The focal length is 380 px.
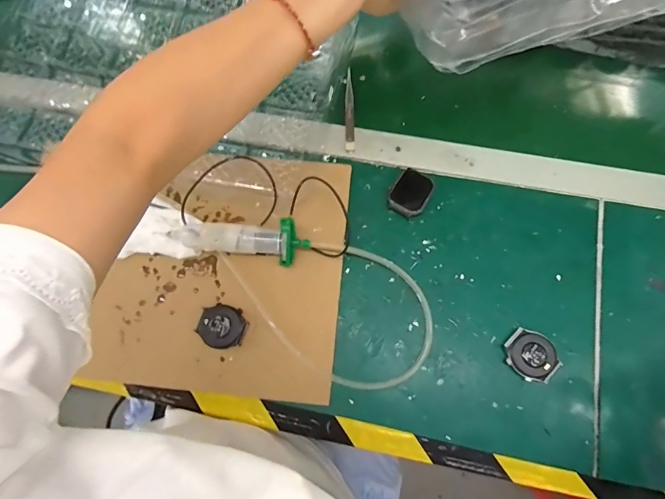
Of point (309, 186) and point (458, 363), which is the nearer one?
point (458, 363)

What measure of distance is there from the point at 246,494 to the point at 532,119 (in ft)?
2.415

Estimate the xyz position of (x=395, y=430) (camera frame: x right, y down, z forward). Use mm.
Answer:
(61, 176, 373)

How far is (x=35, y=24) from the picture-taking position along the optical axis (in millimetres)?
487

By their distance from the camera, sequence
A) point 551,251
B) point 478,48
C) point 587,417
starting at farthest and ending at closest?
point 551,251
point 587,417
point 478,48

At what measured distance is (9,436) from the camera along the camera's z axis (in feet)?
0.500

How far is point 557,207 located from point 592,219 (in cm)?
3.9

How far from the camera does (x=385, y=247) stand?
1.384ft

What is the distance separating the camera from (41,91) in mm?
494

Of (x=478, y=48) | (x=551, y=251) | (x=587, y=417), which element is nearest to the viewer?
(x=478, y=48)

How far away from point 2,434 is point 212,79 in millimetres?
222

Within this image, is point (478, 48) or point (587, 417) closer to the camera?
point (478, 48)

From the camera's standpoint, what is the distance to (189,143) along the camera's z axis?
0.892 ft

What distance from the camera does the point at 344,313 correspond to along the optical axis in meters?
0.406

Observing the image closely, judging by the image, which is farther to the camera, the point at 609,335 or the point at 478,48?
the point at 609,335

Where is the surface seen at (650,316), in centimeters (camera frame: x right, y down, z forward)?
(32.5, 6.8, 39.1)

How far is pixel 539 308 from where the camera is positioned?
1.311ft

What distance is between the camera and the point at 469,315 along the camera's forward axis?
40.0 centimetres

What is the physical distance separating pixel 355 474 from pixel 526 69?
685 millimetres

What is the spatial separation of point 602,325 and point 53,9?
2.517ft

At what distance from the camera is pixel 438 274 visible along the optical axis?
41.3 cm

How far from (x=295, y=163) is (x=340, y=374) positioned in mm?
239

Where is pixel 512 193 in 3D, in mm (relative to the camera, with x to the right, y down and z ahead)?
(202, -63, 431)
